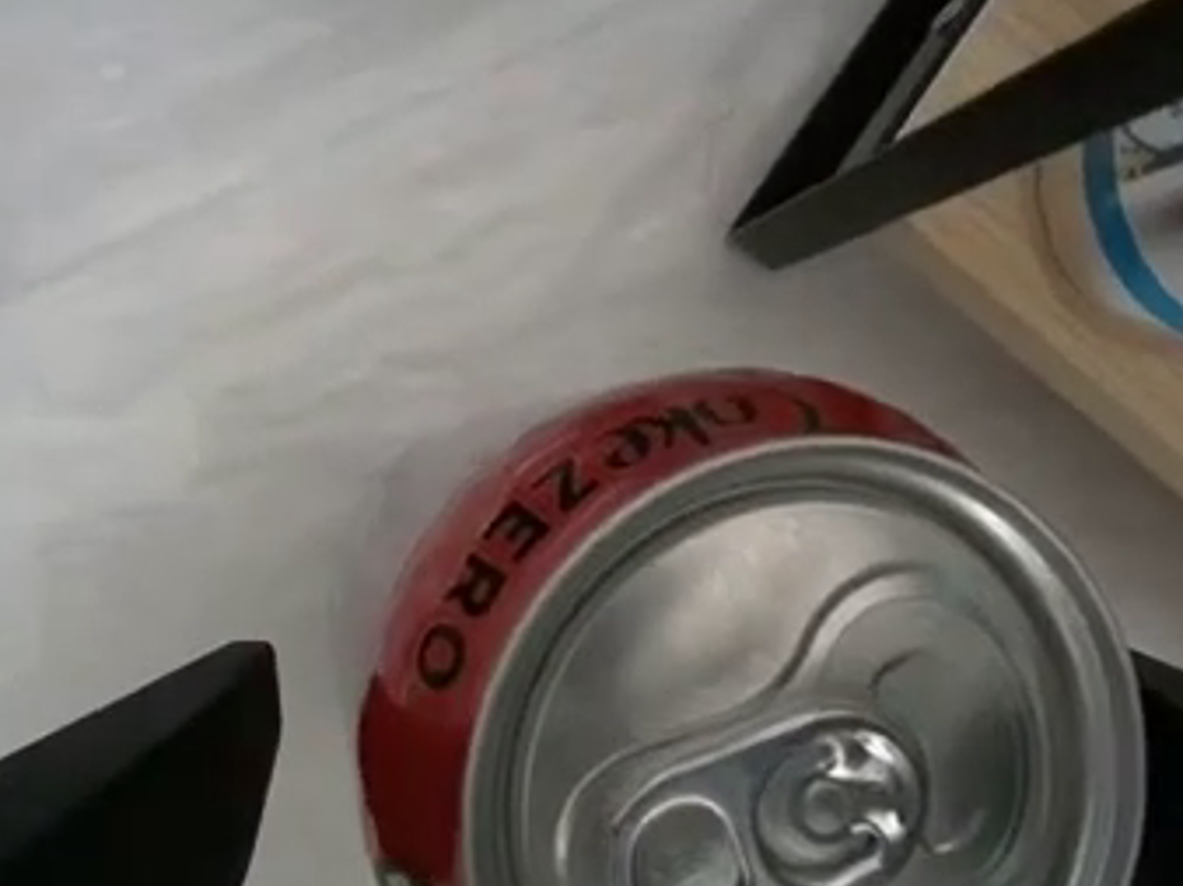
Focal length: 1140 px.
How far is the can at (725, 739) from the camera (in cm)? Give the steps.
Physical span ≈ 5.8 cm
Endpoints: (358, 734), (1139, 745)
Span in pixels = sqrt((1139 - 358)^2 + (745 - 734)^2) = 781 px
Distance = focal length * physical span / span in pixels = 1140 * 5.8 / 781 = 8.5 cm
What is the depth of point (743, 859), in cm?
8.1
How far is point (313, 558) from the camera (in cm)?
19.4
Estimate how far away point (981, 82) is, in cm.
16.6
